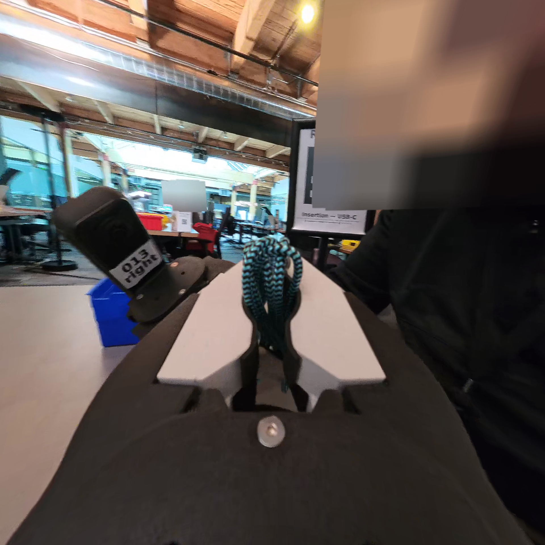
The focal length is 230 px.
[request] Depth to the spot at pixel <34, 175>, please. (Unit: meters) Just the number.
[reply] 4.85
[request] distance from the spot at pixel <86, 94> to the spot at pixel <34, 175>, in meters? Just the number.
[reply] 2.93
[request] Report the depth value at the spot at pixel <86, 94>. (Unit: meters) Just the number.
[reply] 3.24
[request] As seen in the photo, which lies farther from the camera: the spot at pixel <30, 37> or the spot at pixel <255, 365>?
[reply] spot at pixel <30, 37>
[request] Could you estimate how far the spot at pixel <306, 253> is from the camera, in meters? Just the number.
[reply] 2.75
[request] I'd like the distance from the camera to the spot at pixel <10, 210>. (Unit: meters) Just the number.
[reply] 2.71
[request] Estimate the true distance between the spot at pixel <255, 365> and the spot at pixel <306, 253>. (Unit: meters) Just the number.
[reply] 2.72
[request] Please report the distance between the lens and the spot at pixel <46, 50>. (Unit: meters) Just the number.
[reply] 2.92
